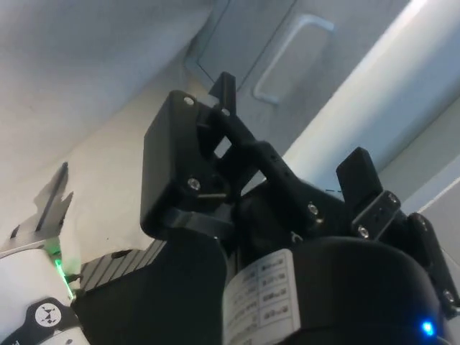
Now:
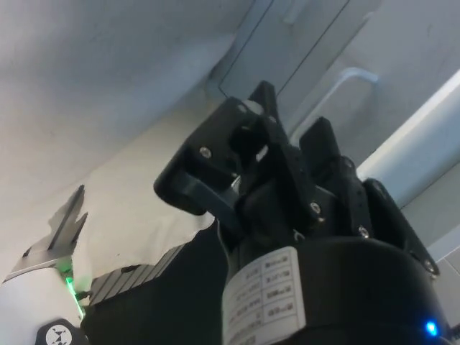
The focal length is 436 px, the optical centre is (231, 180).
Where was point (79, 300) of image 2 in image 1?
[69, 283]
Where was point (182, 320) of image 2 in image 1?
[175, 306]
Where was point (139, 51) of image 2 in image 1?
[113, 23]
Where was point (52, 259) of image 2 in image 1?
[40, 240]
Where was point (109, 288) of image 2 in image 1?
[101, 274]
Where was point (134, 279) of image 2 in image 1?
[126, 265]
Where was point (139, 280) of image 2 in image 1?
[131, 267]
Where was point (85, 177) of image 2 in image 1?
[67, 154]
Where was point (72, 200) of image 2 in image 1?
[57, 179]
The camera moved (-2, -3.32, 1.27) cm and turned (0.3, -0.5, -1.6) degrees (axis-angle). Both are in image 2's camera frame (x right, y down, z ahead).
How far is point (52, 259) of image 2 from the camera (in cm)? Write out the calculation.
Match in image 1: (40, 240)
Lens distortion: small
With the camera's turn undone = (40, 240) rotated by (-0.3, 0.5, 1.6) degrees = (43, 237)
Parallax in y = 237 - 259 = -22 px
Pixels from centre = 237 - 180 = 57 px
Depth = (focal length * move down - pixels from centre * move ahead) / parallax = (436 * (-3.32) - 57 * 1.27) / (-22) = (-1447.52 - 72.39) / (-22) = -1519.91 / (-22) = 69.1 cm
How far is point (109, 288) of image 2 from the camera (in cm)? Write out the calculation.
Match in image 1: (101, 274)
Lens distortion: small
With the camera's turn undone = (101, 274) rotated by (-0.3, 0.5, 1.6) degrees = (102, 273)
Parallax in y = 273 - 288 = -15 px
Pixels from centre = 273 - 180 = 93 px
Depth = (focal length * move down - pixels from centre * move ahead) / parallax = (436 * (-3.32) - 93 * 1.27) / (-15) = (-1447.52 - 118.11) / (-15) = -1565.63 / (-15) = 104.4 cm
